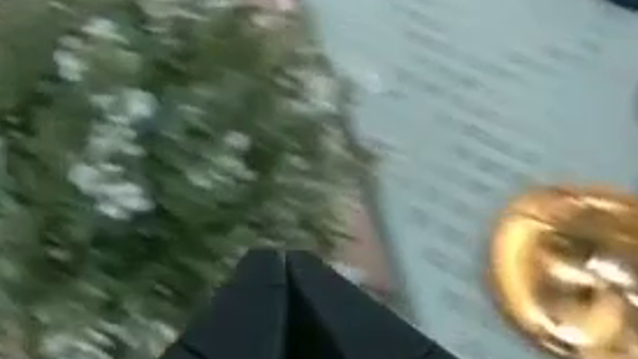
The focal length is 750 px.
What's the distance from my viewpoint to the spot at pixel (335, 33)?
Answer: about 31.2 centimetres
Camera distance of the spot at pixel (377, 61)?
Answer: about 30.4 centimetres
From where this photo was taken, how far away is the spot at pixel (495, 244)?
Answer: about 25.6 centimetres
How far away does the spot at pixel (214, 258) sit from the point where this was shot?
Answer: about 22.2 centimetres
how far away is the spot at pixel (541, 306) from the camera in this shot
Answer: about 24.1 centimetres
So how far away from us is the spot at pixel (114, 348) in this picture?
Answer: about 21.2 centimetres
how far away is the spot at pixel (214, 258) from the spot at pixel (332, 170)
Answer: about 4.6 centimetres
